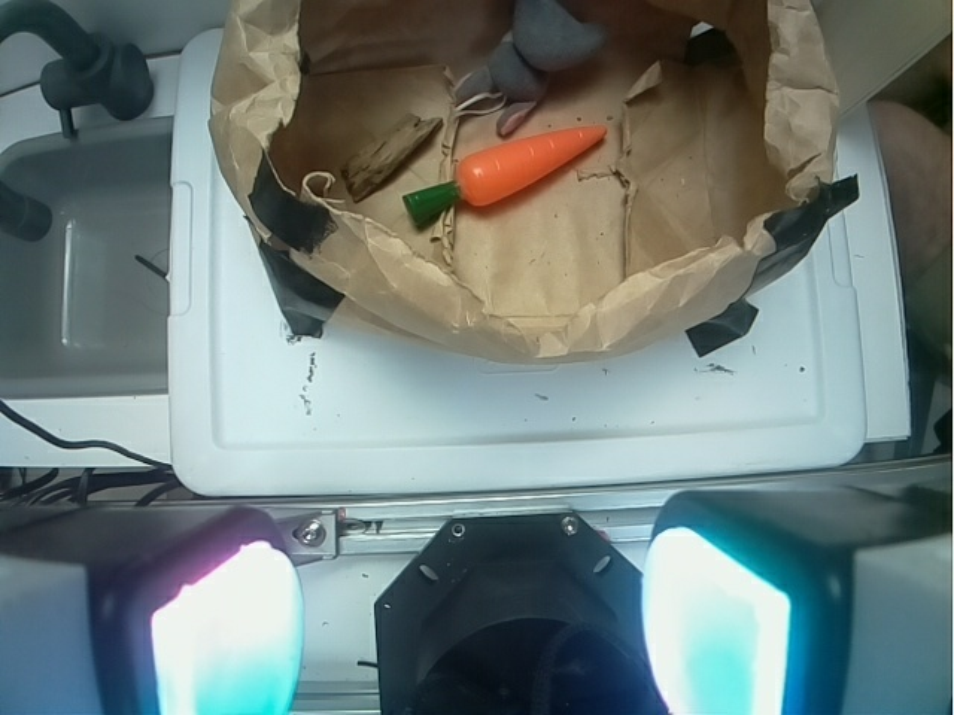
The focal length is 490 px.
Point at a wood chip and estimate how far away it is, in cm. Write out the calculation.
Pixel: (389, 157)
Opposite edges: (345, 188), (433, 118)
Span in pixels = sqrt((433 - 345)^2 + (188 - 118)^2) = 112 px
Physical span ≈ 6.7 cm
Distance = focal length * physical span / span in pixels = 490 * 6.7 / 112 = 29.3 cm
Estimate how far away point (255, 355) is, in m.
0.291
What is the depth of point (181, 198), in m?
0.300
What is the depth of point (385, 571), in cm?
28.0
